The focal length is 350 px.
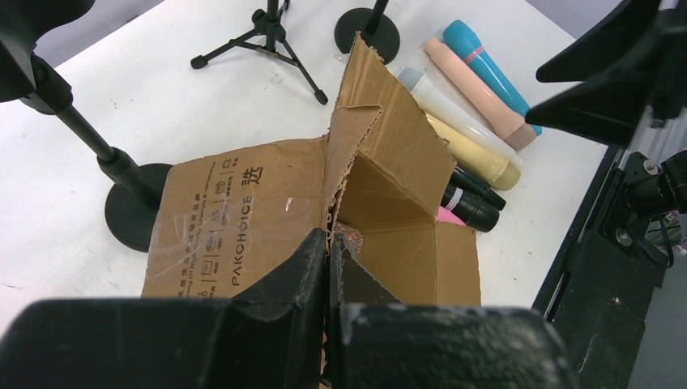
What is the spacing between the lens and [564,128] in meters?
0.29

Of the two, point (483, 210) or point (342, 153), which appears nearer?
point (342, 153)

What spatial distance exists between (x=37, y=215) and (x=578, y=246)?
0.73 m

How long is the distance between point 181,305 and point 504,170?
531mm

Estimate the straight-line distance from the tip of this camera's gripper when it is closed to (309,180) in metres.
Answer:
0.04

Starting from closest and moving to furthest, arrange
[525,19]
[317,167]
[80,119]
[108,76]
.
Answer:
1. [317,167]
2. [80,119]
3. [108,76]
4. [525,19]

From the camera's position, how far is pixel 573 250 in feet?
1.76

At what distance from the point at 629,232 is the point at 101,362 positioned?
0.72 m

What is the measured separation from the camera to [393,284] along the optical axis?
0.40 m

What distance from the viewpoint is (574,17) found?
69.9 cm

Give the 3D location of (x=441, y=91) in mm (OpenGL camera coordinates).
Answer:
(153, 163, -535)

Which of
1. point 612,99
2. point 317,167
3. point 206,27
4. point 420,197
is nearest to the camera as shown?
point 317,167

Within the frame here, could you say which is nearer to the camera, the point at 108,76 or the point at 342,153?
the point at 342,153

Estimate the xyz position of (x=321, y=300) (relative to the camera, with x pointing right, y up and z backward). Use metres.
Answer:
(-0.006, -0.030, -0.103)

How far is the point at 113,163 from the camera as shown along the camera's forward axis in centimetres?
28.6

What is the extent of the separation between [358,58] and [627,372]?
1.912 ft

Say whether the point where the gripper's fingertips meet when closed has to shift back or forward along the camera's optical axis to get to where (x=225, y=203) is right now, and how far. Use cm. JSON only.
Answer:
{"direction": "forward", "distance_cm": 5.6}

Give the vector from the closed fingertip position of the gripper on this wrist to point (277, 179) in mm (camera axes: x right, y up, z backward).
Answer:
(-30, 27, -43)

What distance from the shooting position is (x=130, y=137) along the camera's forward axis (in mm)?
445

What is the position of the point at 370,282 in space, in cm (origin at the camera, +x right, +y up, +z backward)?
(0.7, -2.1, -8.9)

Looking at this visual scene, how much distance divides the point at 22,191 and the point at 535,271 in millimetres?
673

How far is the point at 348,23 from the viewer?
56.7 cm

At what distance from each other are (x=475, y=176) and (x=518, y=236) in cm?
11.4

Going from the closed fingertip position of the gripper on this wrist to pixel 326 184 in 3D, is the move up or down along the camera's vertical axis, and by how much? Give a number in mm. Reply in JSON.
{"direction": "up", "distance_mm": 23}

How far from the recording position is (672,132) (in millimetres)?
668

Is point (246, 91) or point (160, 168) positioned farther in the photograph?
point (246, 91)

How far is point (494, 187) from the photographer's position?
51.8 centimetres
